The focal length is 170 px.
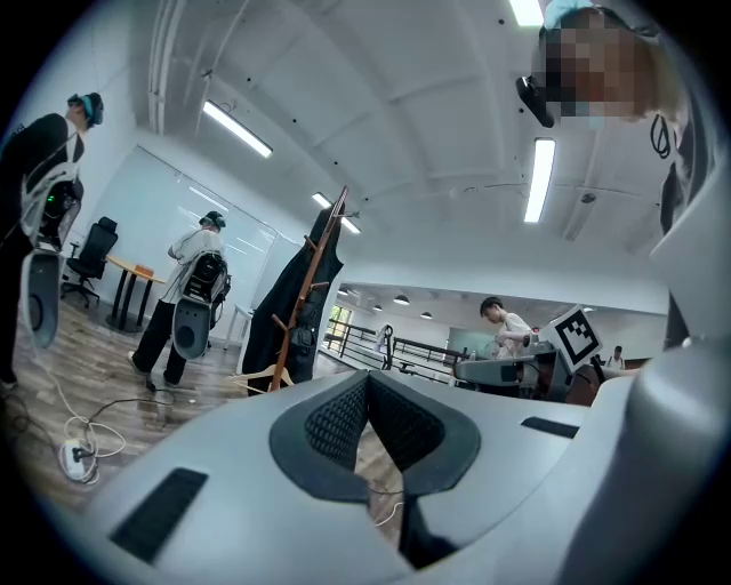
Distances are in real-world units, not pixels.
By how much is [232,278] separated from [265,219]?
1.371 metres

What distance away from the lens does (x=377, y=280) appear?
4.269 m

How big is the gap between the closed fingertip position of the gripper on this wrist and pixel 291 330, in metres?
0.683

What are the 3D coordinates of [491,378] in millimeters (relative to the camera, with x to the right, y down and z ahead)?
(144, 101, 160)

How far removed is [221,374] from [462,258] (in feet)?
15.124

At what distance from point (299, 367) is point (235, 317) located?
2.645 metres

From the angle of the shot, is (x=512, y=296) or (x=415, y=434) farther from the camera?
(x=512, y=296)

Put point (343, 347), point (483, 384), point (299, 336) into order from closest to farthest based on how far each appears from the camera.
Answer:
point (483, 384), point (299, 336), point (343, 347)

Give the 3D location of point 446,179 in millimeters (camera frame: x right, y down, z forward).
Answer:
(1443, -2014, 2653)

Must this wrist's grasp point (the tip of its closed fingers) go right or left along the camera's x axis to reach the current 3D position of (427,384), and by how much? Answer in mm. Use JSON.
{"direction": "right", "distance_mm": 26}

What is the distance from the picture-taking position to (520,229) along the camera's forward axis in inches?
113.29

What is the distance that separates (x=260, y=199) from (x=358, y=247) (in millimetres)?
2777

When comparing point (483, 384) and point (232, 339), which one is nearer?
point (483, 384)

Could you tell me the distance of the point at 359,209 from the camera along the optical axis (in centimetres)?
381.7

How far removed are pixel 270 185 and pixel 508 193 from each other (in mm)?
4661

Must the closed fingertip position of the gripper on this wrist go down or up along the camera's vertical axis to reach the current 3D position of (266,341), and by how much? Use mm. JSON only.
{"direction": "down", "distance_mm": 180}

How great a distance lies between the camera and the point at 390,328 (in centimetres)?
249.9

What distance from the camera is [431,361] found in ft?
14.195

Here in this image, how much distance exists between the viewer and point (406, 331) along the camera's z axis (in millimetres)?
4981

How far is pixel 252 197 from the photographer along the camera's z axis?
112.91 inches

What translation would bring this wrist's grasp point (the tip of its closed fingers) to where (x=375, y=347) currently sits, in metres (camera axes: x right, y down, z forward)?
(0.124, 0.806, 2.398)

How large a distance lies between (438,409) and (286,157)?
3.997 metres

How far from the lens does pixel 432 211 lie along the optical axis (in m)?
3.441

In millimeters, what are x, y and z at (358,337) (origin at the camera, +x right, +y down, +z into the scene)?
(-237, 1332, 4778)

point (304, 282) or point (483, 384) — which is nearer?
point (483, 384)

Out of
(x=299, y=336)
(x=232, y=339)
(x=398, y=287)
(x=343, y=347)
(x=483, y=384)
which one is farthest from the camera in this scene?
(x=343, y=347)

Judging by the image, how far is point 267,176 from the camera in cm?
295.2
